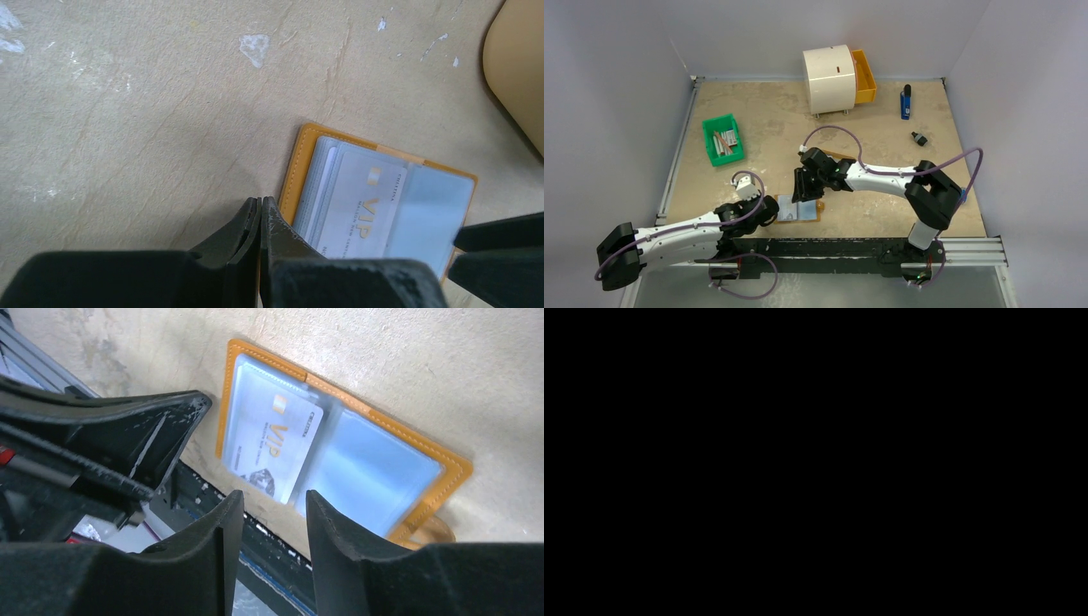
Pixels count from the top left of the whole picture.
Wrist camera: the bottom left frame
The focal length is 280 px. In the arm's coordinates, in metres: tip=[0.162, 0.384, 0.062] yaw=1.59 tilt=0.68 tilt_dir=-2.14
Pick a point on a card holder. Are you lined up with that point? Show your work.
Card holder: pixel (378, 446)
Where the gripper would land if lowered vertically: (311, 462)
Gap right in the picture ≈ 0.039 m
Gap up in the picture ≈ 0.022 m
Picture right, in the arm's axes = (cos(yaw), sin(yaw)) = (cos(1.59), sin(1.59)) = (-0.019, 1.000)
Picture up, in the arm's axes = (-sin(yaw), cos(yaw)) = (-1.000, -0.019)
Move = gap right × picture right + gap up × picture up = 0.039 × (-0.019, 1.000) + 0.022 × (-1.000, -0.019) = (-0.023, 0.039) m
Goal = tip + move = (0.162, 0.384) + (-0.023, 0.039) = (0.139, 0.423) m
Distance to move = √((-0.023)² + 0.039²) = 0.045 m
Lined up (within 0.02 m)? 0.045 ≥ 0.02, so no
